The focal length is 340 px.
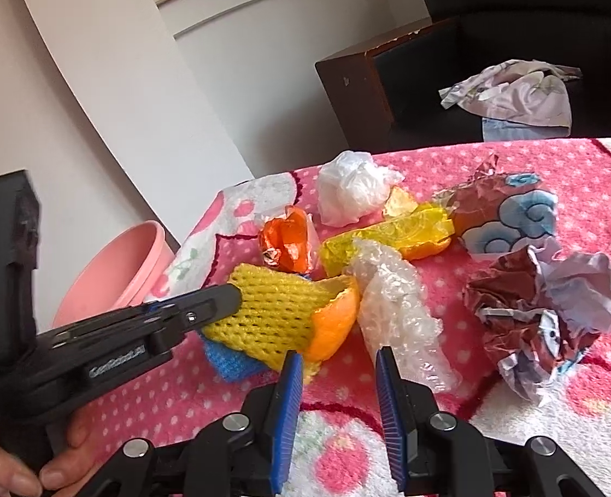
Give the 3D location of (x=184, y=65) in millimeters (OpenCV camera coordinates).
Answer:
(-309, -455, 716)

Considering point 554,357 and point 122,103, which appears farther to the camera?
point 122,103

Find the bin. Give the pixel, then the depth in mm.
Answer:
[118, 273], 503 mm

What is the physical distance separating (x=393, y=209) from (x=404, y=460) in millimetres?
208

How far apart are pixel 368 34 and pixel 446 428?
1.547 metres

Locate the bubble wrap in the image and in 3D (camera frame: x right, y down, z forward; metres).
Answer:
(399,311), at (0.045, 0.030, 0.156)

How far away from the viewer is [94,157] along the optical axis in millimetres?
754

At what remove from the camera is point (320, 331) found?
0.156m

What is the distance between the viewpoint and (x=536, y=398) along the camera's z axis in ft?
0.376

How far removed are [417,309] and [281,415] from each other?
9.9 centimetres

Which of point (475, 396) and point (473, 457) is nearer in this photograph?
point (473, 457)

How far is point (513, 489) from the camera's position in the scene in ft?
0.172

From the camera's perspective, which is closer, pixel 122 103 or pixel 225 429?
pixel 225 429

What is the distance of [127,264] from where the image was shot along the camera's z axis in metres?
0.506

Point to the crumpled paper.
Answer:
(544,311)

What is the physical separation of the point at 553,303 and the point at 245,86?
3.744ft

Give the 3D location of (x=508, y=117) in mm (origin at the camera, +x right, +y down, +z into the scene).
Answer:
(397, -272, 552)

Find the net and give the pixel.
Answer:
(276,317)

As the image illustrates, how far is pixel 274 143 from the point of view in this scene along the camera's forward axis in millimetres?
1189

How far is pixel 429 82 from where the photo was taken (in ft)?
2.593

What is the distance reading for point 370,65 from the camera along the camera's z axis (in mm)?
672
